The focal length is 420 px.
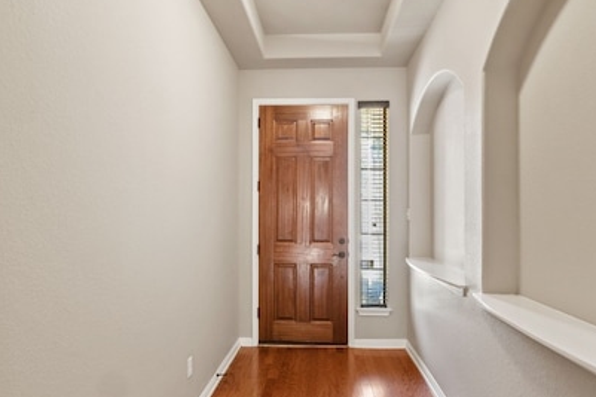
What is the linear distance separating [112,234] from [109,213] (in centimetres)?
8

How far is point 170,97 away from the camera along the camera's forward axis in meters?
2.23

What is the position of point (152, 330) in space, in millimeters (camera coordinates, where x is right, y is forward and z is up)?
(-679, 1933, -623)

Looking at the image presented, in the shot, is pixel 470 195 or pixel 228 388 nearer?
pixel 470 195

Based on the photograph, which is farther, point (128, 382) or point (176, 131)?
point (176, 131)

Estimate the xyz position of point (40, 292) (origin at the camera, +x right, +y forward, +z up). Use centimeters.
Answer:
(-71, 116, -26)

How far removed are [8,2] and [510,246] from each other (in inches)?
81.4

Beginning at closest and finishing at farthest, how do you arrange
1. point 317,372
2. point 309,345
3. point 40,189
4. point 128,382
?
point 40,189 < point 128,382 < point 317,372 < point 309,345

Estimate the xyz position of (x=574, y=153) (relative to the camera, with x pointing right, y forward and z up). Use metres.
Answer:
(1.01, 1.52, 0.16)

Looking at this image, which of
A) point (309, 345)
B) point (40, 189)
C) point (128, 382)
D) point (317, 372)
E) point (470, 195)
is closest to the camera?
point (40, 189)

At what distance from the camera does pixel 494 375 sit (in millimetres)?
1867

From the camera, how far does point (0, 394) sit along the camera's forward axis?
0.99 meters

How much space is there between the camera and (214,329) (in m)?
3.12

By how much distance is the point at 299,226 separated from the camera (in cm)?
401

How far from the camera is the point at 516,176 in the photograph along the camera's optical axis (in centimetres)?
197

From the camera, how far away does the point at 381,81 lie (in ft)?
13.1

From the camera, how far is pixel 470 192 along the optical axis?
7.30 ft

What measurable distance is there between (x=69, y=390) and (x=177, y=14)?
1.92 meters

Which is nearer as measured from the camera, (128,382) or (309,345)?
(128,382)

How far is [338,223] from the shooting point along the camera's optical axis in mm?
3962

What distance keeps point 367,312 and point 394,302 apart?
0.27 metres

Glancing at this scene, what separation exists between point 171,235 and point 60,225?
0.98 metres

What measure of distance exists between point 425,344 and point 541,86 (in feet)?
6.85
